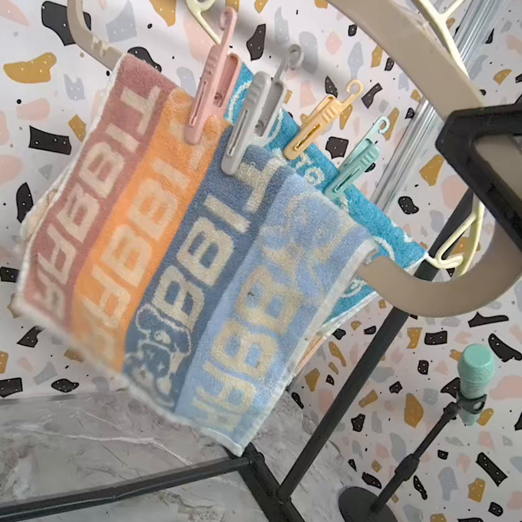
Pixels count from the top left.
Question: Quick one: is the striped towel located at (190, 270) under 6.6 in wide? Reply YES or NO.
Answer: NO.

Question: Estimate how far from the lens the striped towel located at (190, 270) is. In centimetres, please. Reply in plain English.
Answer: Measured from the camera, the striped towel located at (190, 270) is 29.3 cm away.

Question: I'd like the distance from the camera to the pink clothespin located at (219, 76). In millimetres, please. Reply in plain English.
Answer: The pink clothespin located at (219, 76) is at a depth of 260 mm.

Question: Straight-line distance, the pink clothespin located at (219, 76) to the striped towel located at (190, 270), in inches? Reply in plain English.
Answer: Measured point to point, the pink clothespin located at (219, 76) and the striped towel located at (190, 270) are 4.5 in apart.

